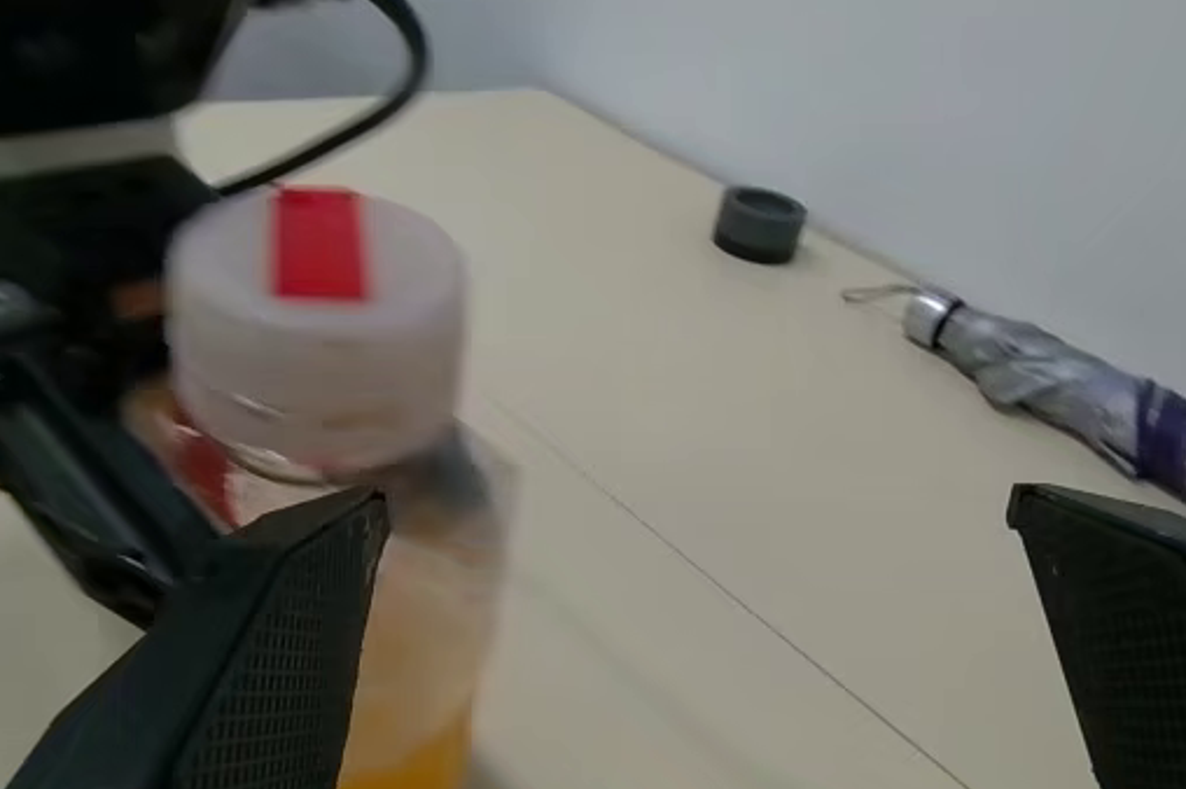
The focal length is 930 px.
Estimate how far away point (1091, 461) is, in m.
0.541
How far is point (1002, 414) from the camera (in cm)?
56.5
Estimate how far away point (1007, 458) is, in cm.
52.3
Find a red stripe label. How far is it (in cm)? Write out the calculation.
Pixel: (323, 264)
Edge pixels: (271, 245), (367, 245)
Size in pixels = 367 - 271 = 96 px
Actual size ~ 1.3 cm
Depth = focal length * actual size / size in pixels = 930 * 1.3 / 96 = 12.6 cm
